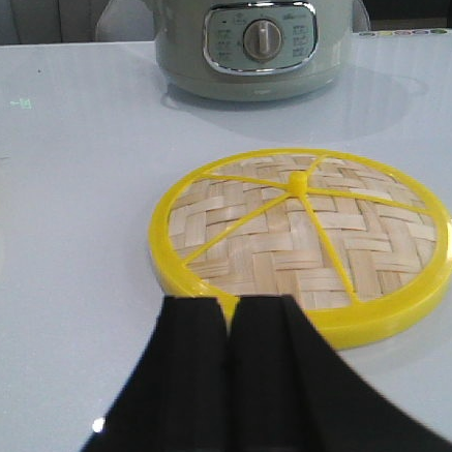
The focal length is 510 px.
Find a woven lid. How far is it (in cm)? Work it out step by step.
Pixel: (303, 230)
Edge pixels: (162, 199), (448, 281)
Span in pixels = √((448 − 162)² + (281 − 199)²) = 298 px
Real span ≈ 21.6 cm
Depth = focal length × real span ÷ span in pixels = 510 × 21.6 ÷ 298 = 37.0 cm
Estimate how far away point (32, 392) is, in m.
0.29
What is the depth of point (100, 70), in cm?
74.8
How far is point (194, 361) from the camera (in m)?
0.09
